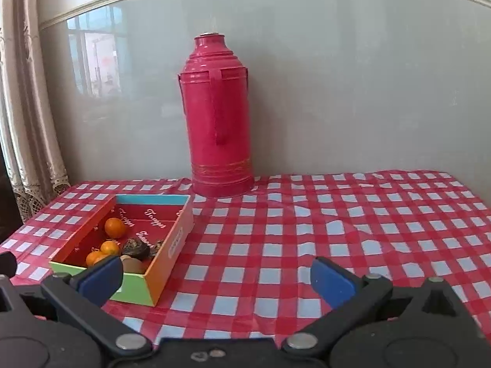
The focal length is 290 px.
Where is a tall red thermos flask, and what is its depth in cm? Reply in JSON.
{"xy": [212, 77], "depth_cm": 52.8}
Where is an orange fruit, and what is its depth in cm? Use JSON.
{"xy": [115, 228], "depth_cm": 50.5}
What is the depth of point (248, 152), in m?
0.65
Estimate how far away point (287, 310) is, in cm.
33.3
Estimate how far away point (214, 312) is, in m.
0.34
